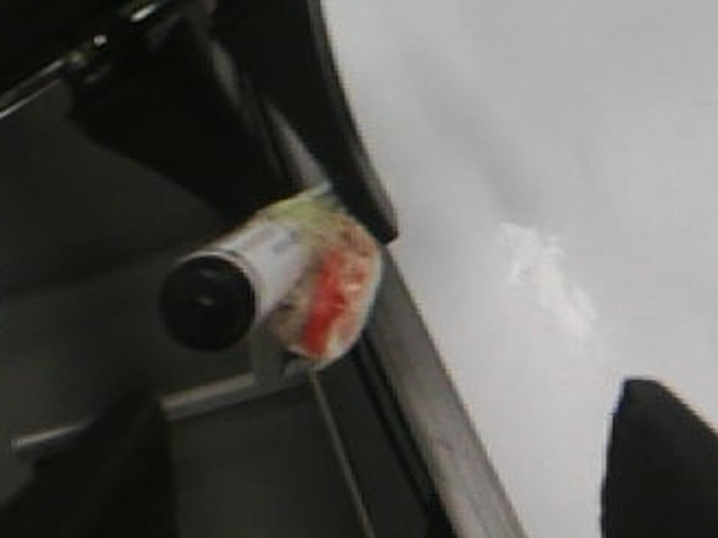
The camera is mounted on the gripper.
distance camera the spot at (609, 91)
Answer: Around 34.8 cm
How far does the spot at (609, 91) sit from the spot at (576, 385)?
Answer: Around 9.8 cm
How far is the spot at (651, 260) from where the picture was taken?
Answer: Around 32.0 cm
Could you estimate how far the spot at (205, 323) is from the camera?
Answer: Around 20.2 cm
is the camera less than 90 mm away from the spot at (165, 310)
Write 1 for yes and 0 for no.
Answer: 0
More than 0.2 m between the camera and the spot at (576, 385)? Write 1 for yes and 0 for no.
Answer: 1
